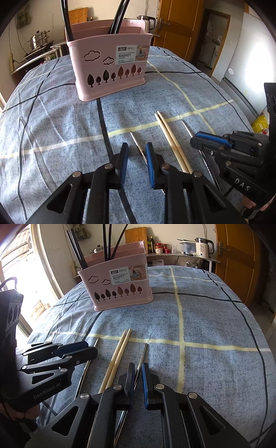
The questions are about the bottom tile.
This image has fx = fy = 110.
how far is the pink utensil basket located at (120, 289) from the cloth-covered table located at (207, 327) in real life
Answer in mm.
180
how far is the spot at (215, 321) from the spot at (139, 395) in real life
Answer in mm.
174
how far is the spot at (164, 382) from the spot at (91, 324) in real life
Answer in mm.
175
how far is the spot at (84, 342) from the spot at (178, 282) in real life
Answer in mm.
299
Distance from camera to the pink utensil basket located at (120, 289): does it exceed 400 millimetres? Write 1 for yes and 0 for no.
0
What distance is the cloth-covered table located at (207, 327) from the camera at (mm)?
145
